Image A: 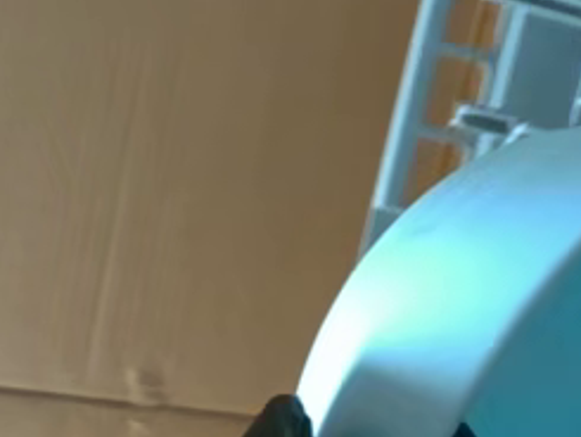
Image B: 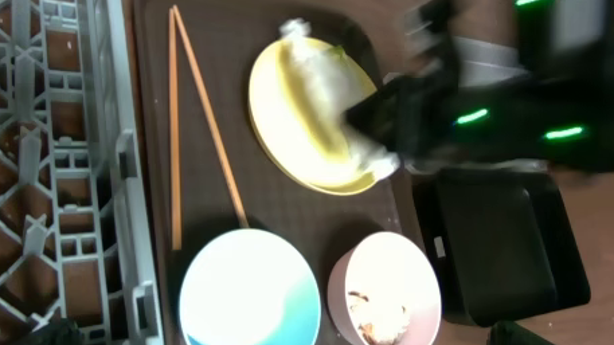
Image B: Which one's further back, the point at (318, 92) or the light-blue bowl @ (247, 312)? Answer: point at (318, 92)
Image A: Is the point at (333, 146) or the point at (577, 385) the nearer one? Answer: point at (577, 385)
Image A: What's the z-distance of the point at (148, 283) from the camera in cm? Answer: 55.6
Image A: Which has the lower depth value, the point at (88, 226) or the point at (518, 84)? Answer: point at (518, 84)
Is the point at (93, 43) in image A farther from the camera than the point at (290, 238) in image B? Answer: yes
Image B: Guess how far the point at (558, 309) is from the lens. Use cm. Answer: 60.0
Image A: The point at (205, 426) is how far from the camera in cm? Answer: 59.5
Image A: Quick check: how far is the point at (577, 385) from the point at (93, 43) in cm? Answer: 43.2
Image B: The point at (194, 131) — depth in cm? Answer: 40.0
